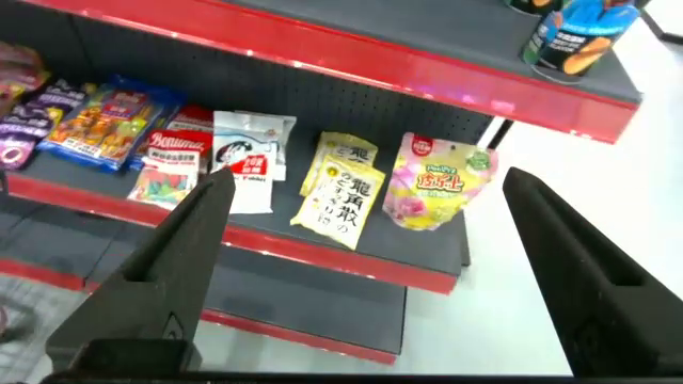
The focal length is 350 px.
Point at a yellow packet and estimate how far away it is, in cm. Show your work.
Pixel: (333, 213)
Endpoints: (313, 187), (370, 212)
Size in the image = √((370 − 313)² + (212 − 187)²) = 62 px
True size ≈ 12.0 cm
Distance from the camera = focal length × true size / size in the image = 350 × 12.0 / 62 = 67.7 cm
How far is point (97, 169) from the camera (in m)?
0.67
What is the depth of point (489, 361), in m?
1.10
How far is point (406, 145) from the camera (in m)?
0.57
